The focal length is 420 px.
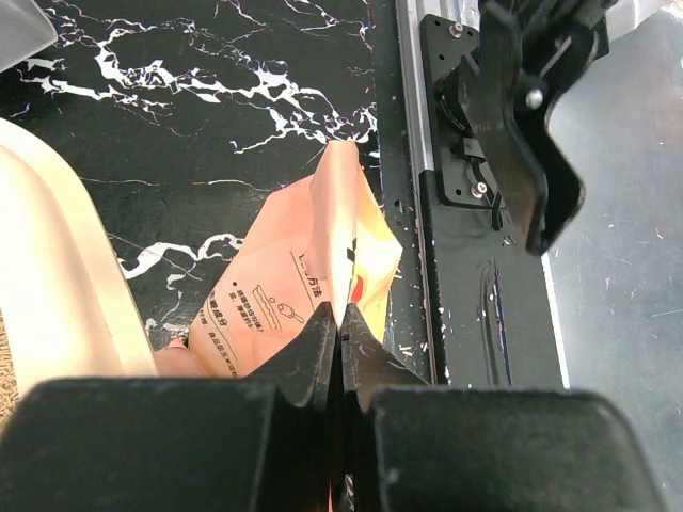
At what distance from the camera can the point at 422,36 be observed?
1.323ft

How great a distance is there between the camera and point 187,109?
0.301 m

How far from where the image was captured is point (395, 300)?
0.345 meters

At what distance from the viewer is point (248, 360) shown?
0.179m

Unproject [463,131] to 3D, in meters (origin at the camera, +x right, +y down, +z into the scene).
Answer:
(0.109, -0.116, 0.376)

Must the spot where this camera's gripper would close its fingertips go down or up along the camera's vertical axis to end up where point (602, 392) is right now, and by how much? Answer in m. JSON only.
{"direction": "down", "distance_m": 0.103}

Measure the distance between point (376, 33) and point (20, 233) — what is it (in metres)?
0.354

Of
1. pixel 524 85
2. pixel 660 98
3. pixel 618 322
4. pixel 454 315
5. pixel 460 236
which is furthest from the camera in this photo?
pixel 660 98

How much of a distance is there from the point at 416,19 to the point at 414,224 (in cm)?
21.4

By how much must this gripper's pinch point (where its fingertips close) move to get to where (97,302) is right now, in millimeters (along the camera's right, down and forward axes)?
(-102, -1, 25)

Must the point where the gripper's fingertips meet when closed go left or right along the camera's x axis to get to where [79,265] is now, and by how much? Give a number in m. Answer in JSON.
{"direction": "left", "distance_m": 0.109}

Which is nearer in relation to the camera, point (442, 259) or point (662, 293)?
point (442, 259)

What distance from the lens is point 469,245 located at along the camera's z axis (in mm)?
365

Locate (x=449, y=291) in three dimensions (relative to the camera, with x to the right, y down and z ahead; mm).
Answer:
(89, 27, 347)

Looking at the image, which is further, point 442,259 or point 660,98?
point 660,98

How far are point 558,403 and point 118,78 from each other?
338mm

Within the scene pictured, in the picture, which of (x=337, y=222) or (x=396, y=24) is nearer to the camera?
(x=337, y=222)

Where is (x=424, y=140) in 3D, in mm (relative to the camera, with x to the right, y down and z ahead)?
(74, -109, 378)

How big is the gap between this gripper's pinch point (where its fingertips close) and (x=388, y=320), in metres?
0.188

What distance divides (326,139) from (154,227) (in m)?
0.151

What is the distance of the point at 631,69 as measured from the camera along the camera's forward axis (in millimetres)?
538

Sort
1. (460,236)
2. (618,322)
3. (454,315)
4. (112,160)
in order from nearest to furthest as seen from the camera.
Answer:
(112,160)
(454,315)
(460,236)
(618,322)

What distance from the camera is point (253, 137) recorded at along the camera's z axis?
316 millimetres

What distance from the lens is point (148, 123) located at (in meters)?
0.288

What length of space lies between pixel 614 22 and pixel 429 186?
0.166 meters

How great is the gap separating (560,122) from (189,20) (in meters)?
0.385

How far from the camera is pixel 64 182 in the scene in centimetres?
18.3
